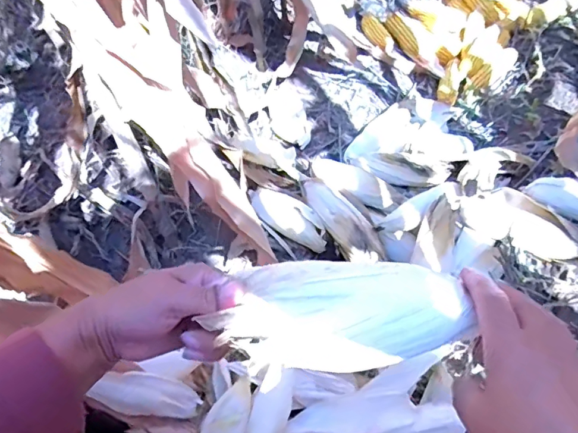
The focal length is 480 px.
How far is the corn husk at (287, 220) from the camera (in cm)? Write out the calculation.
Endpoints: (248, 193), (324, 235)
True size ~ 17.0 cm
Size in pixels = sqrt((324 - 248)**2 + (235 - 193)**2) = 87 px
Depth = focal length * true size / size in pixels = 480 * 17.0 / 87 = 93.8 cm
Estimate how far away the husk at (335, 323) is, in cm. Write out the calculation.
Endpoints: (195, 317), (475, 316)
True size ~ 18.9 cm
Size in pixels = sqrt((475 - 195)**2 + (317 - 316)**2) = 280 px
Depth = focal length * true size / size in pixels = 480 * 18.9 / 280 = 32.4 cm
